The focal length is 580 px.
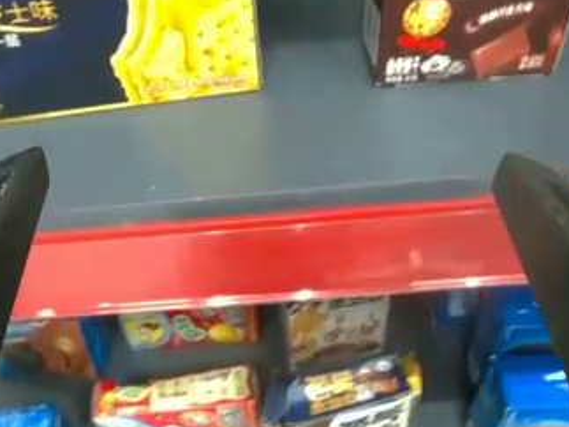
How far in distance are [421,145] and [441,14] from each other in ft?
0.207

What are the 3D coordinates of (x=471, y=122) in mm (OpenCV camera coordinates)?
(88, -44, 285)

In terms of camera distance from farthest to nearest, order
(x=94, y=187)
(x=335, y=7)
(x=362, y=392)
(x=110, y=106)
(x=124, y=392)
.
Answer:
(x=124, y=392)
(x=362, y=392)
(x=335, y=7)
(x=110, y=106)
(x=94, y=187)

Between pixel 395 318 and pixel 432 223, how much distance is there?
462 mm

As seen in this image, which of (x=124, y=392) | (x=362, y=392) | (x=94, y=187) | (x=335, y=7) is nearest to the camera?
(x=94, y=187)

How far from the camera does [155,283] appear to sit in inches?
10.10

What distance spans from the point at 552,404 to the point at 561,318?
18.66 inches

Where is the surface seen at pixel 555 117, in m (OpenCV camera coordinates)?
(0.128, -0.046, 0.287)

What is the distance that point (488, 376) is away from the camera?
56.3cm

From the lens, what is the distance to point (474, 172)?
26.1 cm

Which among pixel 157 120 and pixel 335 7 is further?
pixel 335 7

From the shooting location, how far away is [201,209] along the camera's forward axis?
252 mm

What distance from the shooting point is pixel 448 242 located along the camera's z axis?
0.258m

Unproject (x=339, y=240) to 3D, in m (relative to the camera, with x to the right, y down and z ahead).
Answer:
(0.023, 0.011, 0.253)

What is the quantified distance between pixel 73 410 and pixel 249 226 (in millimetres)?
469

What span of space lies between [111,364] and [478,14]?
1.797 ft

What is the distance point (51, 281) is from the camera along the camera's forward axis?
0.826 ft

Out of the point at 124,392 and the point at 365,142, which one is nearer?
the point at 365,142

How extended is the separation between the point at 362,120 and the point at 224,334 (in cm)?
44.4

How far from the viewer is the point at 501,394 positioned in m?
0.535

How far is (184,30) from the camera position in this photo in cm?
27.1

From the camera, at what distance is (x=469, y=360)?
2.100 ft

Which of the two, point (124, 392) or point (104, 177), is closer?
point (104, 177)
